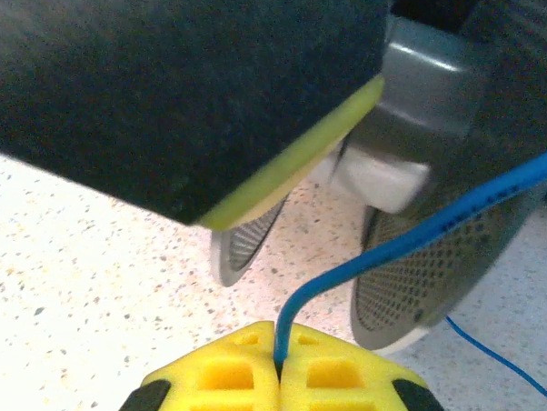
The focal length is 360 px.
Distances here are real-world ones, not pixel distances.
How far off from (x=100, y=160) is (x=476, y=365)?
24.5 centimetres

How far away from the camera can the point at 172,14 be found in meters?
0.034

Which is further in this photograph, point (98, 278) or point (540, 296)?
point (540, 296)

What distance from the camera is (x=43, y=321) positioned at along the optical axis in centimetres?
19.7

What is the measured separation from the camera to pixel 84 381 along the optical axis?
7.26 inches

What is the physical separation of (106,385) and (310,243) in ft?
0.471

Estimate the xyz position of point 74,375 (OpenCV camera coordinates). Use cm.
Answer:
(-10.5, 9.0, 18.5)

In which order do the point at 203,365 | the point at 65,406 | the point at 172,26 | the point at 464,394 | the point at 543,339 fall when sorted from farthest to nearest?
1. the point at 543,339
2. the point at 464,394
3. the point at 65,406
4. the point at 203,365
5. the point at 172,26

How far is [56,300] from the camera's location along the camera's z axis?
0.204 metres

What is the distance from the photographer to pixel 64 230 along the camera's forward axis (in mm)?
226

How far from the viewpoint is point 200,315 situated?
208mm

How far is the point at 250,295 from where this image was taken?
0.218 m

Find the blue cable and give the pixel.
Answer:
(438, 226)

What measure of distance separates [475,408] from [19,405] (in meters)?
0.243

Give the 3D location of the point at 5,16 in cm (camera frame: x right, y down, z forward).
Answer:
(-2.1, -1.5, 2.8)

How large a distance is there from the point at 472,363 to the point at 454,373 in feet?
0.046

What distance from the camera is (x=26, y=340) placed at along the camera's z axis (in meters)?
0.191

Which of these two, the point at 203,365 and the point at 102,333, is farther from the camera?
the point at 102,333
